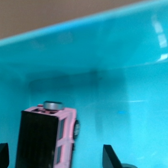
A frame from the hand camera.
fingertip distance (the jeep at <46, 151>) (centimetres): 1.7
